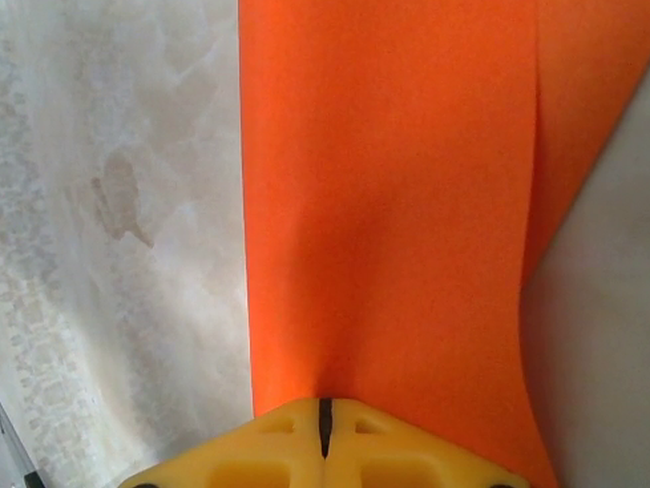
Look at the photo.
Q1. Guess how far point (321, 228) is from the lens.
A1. ~85 mm.

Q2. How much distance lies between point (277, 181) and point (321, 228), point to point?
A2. ~12 mm.

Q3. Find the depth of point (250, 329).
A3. ~114 mm.

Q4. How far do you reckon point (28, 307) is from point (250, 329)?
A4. ~269 mm.

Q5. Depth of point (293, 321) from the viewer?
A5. ~97 mm.

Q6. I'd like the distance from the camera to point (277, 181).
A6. ~91 mm.

